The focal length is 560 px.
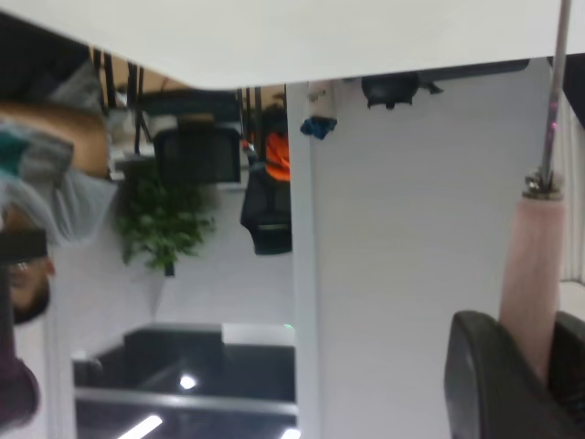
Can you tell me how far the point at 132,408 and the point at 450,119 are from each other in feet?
15.371

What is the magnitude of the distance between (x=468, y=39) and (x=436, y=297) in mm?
1107

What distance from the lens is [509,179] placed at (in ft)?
4.681

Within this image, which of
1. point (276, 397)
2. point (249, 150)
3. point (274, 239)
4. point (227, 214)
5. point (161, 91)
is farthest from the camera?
point (227, 214)

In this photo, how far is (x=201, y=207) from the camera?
5.850 meters

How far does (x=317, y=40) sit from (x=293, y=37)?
0.024m

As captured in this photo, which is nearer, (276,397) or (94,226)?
(94,226)

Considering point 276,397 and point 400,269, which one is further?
point 276,397

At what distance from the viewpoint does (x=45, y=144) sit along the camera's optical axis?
1457mm

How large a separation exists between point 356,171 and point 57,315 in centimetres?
369.6

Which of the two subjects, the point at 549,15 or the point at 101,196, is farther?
the point at 101,196

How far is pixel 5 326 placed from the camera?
49.2 cm

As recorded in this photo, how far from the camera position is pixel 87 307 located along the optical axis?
4954 mm

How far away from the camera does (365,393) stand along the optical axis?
1642 millimetres

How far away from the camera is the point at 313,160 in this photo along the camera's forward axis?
158.5 cm

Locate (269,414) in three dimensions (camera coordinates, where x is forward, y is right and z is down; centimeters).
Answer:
(488.3, -25.6, 163.7)

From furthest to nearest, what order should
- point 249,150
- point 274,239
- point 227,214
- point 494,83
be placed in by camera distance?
1. point 227,214
2. point 274,239
3. point 249,150
4. point 494,83

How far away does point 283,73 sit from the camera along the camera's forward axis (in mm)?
601

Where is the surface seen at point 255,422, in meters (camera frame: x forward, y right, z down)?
(4.949, -0.379, 1.722)

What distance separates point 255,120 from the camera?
331.2 cm

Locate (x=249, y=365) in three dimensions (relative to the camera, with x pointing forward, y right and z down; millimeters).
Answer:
(5015, -435, 1244)

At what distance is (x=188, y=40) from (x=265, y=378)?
4.720 meters

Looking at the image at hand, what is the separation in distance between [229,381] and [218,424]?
1.294 feet
